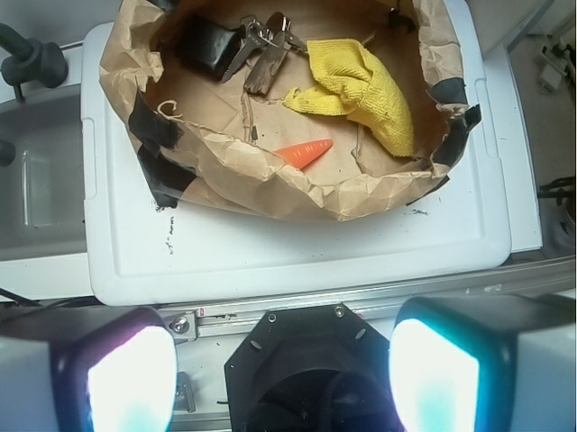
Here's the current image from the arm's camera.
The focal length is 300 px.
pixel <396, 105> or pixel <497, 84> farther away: pixel <497, 84>
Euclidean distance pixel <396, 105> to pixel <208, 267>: 0.22 m
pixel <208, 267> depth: 0.28 m
